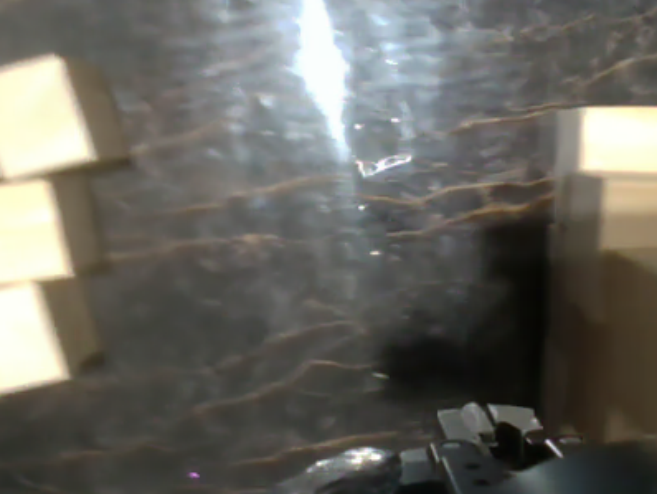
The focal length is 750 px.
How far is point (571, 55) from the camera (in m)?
0.381
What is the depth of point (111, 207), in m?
0.409
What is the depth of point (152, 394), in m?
0.427
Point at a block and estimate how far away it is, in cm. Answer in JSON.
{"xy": [42, 96], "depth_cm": 35.1}
